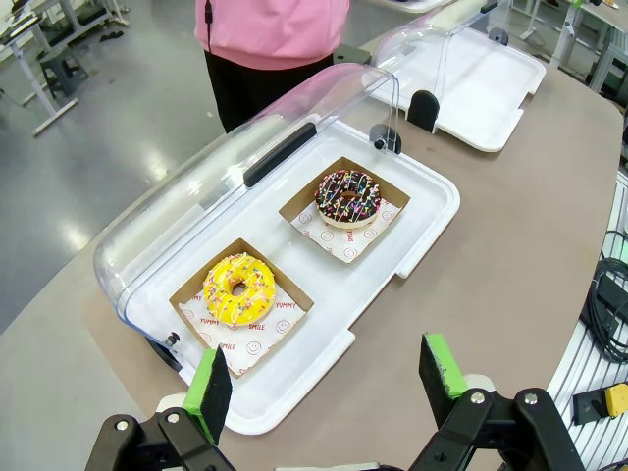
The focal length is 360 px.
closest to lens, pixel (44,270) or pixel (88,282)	Pixel (88,282)
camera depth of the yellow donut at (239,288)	44.3 cm
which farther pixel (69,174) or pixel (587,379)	Pixel (69,174)
